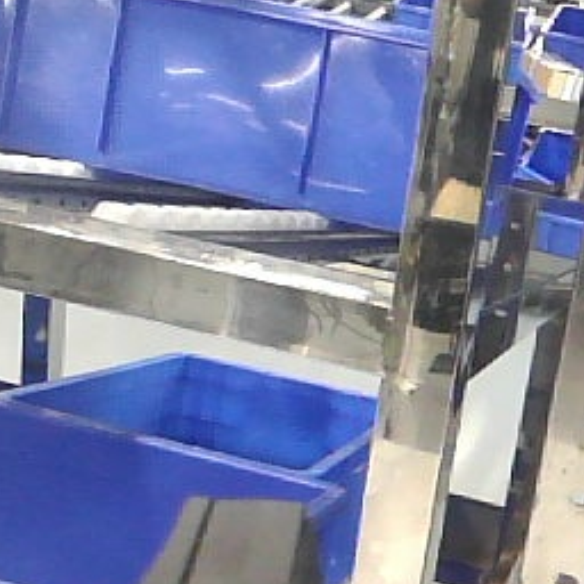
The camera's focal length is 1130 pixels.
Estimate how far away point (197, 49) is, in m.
0.97
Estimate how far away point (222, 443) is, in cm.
139.0
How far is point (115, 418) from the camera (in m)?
1.24
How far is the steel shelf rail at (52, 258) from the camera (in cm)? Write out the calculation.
Actual span ≈ 4.5 cm
Edge pixels: (44, 296), (62, 213)
Apparent span = √((62 - 44)² + (296 - 213)²) = 85 px
Depth = focal length × actual span / apparent span = 1130 × 4.5 / 85 = 59.8 cm
